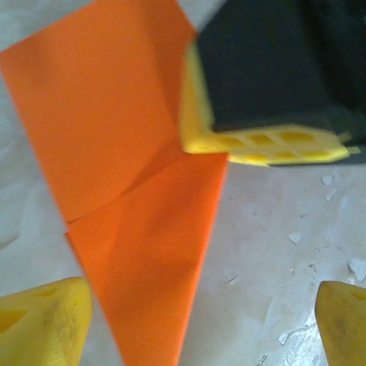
Aligning the TCP with the paper located at (122, 176) requires a shift to the left.
The z-distance from the camera to the paper located at (122, 176) is 13.7 cm.
In the gripper's own frame, the paper located at (122, 176)'s up/down displacement from the approach line is 1.6 cm up.
